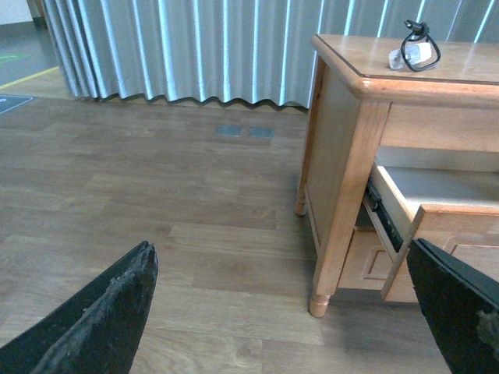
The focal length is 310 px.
**Question:** Distance of the charger at (415, 52) from the gripper fingertips? Tell me briefly.
**Answer:** 39.7 centimeters from the fingertips.

